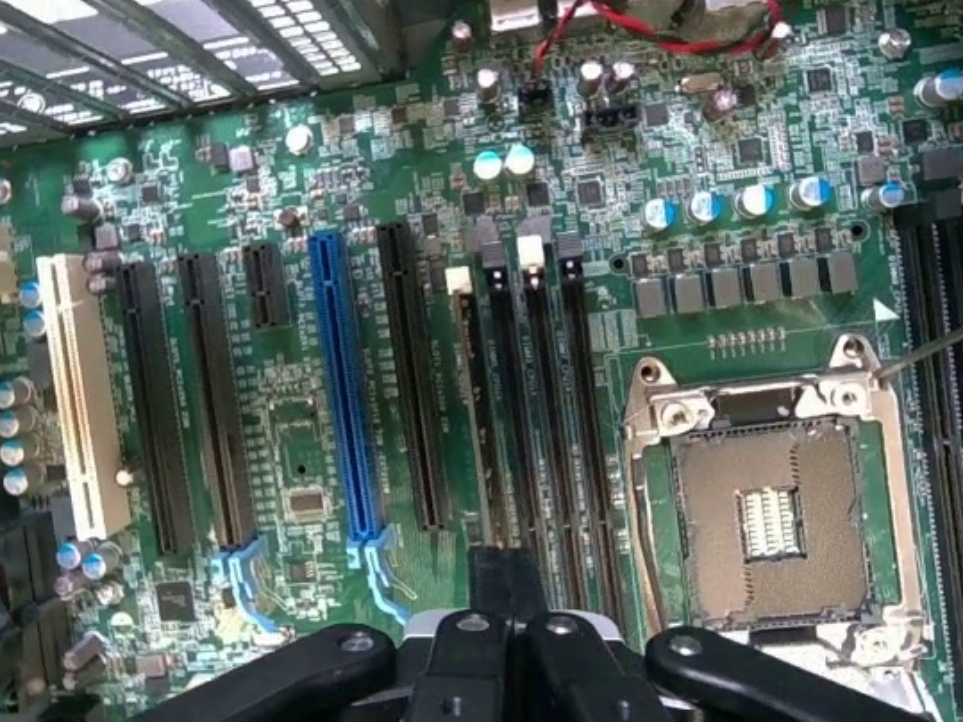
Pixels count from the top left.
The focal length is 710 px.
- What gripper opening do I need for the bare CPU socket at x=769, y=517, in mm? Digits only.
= 48
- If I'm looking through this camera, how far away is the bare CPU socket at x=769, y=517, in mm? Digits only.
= 201
